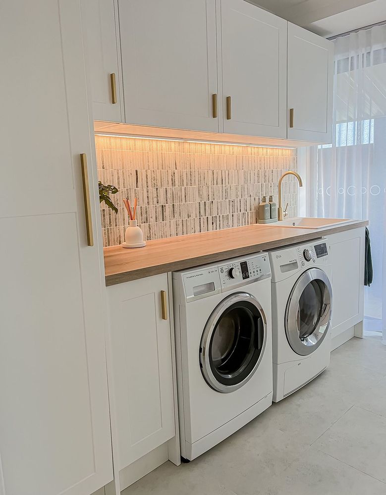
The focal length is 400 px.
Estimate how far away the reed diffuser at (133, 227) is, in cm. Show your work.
Endpoints: (134, 198), (134, 248)
Actual span ≈ 27.5 cm
Span in the image = 248 - 198 = 50 px
Depth = focal length * actual span / span in the image = 400 * 27.5 / 50 = 220.0 cm
